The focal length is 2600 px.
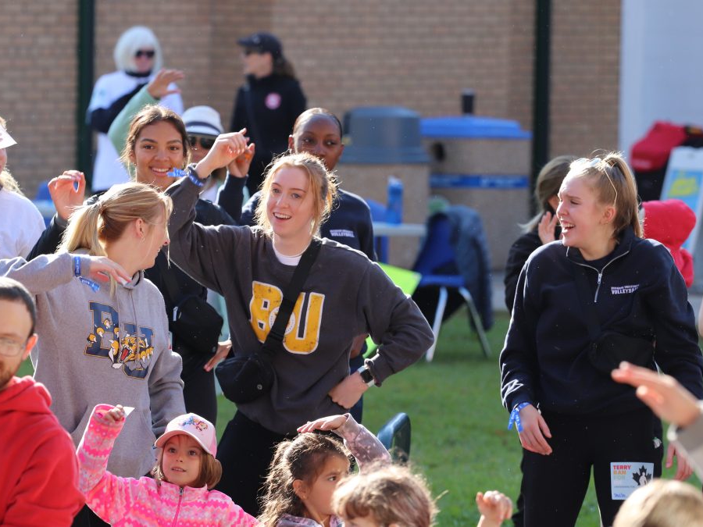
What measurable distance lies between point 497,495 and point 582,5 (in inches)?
863

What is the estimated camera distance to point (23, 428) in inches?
248

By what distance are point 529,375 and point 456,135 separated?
1720cm

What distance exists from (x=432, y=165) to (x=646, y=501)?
20.6m

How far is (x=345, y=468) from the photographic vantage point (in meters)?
8.32

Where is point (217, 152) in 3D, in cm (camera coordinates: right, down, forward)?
(-46, -38, 903)

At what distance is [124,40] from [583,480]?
11004mm

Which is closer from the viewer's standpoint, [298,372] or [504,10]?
[298,372]

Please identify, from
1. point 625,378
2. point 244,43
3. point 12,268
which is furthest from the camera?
point 244,43

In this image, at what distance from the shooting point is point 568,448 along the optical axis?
8.71 metres

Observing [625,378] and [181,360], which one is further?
[181,360]

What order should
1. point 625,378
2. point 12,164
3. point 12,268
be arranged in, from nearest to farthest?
1. point 625,378
2. point 12,268
3. point 12,164

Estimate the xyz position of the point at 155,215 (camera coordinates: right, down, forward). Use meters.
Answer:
(-0.61, -0.15, 8.16)

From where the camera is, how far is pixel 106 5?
26.5 m

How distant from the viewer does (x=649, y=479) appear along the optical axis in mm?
8577

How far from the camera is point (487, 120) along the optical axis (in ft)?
86.5

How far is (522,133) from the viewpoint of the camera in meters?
26.5

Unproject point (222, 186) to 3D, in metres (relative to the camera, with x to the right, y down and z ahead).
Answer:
(-0.58, -0.35, 11.75)

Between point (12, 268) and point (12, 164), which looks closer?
point (12, 268)

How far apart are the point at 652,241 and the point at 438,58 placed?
61.0 ft

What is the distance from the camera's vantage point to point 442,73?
27.4m

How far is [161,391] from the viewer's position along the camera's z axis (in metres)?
8.50

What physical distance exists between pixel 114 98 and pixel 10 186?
24.8 feet
